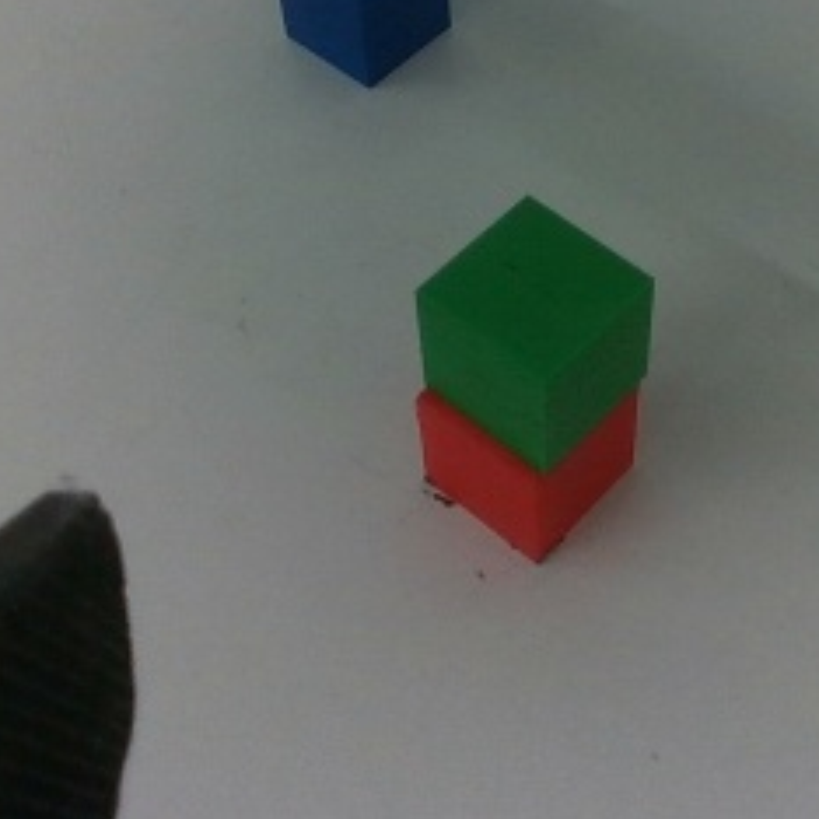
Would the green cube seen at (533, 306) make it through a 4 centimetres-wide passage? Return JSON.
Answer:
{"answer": false}
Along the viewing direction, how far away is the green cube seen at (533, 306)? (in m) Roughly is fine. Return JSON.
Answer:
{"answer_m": 0.45}
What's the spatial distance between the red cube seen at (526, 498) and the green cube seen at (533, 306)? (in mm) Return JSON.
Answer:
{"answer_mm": 72}
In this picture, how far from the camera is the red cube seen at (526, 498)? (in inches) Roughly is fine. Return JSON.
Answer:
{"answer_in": 19}
